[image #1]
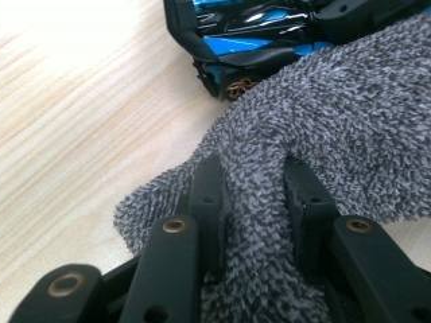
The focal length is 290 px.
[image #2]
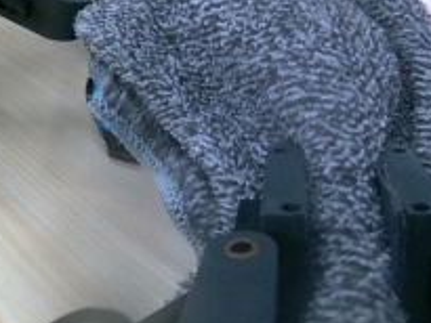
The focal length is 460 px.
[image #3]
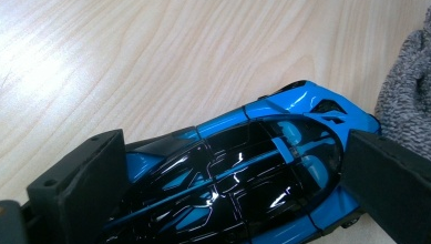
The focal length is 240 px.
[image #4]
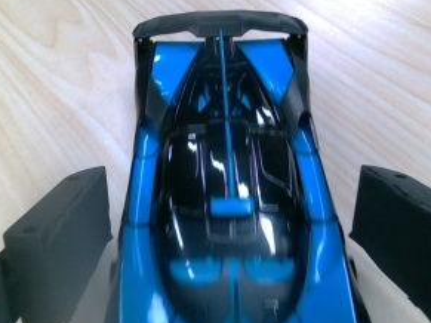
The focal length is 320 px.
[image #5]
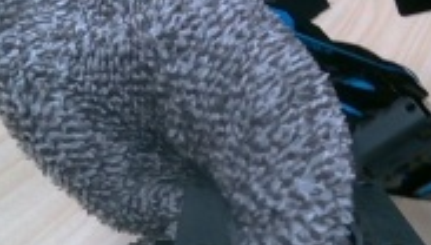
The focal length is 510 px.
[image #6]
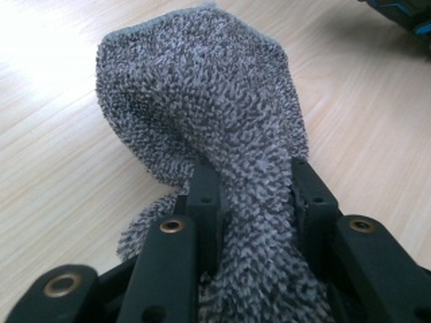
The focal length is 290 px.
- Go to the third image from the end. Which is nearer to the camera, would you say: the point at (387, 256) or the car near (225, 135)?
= point at (387, 256)
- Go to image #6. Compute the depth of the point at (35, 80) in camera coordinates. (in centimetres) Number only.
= 21.1
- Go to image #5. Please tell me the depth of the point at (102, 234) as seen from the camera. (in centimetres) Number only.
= 22.2
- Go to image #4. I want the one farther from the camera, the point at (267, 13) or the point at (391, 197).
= point at (267, 13)
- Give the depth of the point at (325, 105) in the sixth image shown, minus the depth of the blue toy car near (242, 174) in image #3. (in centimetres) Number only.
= 11.8
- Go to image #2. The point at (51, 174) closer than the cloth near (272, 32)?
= No
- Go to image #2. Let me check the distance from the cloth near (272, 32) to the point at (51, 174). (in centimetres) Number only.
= 14.4
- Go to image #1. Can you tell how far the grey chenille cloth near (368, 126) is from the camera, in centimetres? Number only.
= 8.3
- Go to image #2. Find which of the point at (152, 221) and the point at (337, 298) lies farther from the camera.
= point at (152, 221)
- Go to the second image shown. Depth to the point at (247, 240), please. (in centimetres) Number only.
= 7.0
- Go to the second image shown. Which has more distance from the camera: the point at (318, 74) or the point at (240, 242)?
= point at (318, 74)
